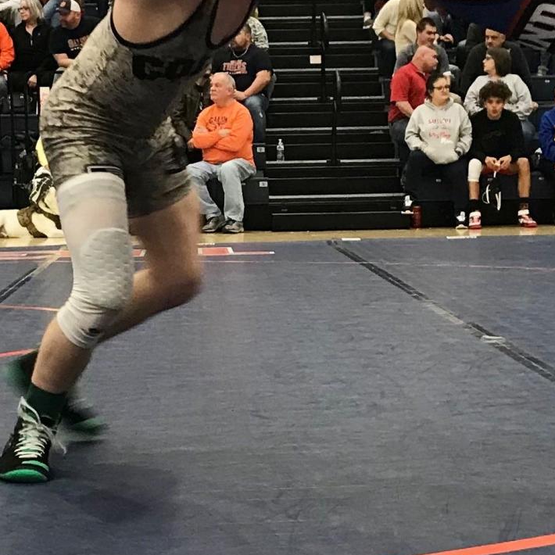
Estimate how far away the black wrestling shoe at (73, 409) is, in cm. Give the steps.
Edges: (16, 357), (94, 439)
Real size parallel to the image plane ≈ 27.9 cm
Size in pixels = sqrt((94 - 16)^2 + (439 - 357)^2) = 113 px
Focal length ≈ 1350 px
Depth = focal length * real size / size in pixels = 1350 * 27.9 / 113 = 333.3 cm
